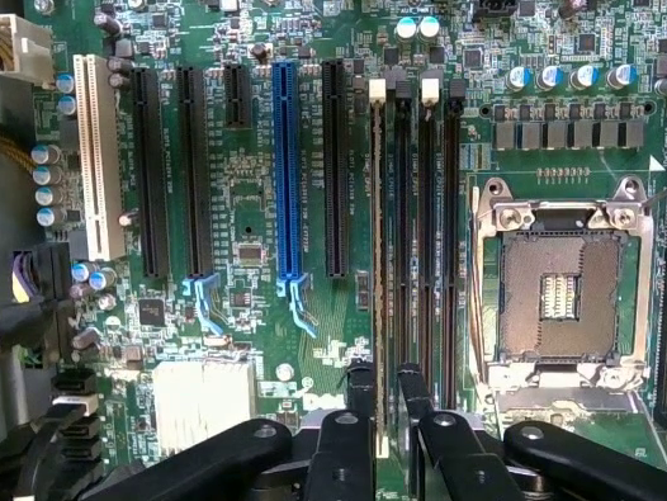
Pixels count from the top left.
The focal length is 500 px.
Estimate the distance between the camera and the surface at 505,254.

approx. 21 cm

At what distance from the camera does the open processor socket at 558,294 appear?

approx. 21 cm

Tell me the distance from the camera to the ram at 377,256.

approx. 22 cm

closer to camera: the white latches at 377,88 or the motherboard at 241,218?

the white latches

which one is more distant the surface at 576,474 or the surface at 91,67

the surface at 91,67

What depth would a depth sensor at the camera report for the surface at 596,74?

approx. 19 cm

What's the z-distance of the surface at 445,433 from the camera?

approx. 11 cm

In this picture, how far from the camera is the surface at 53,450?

approx. 23 cm

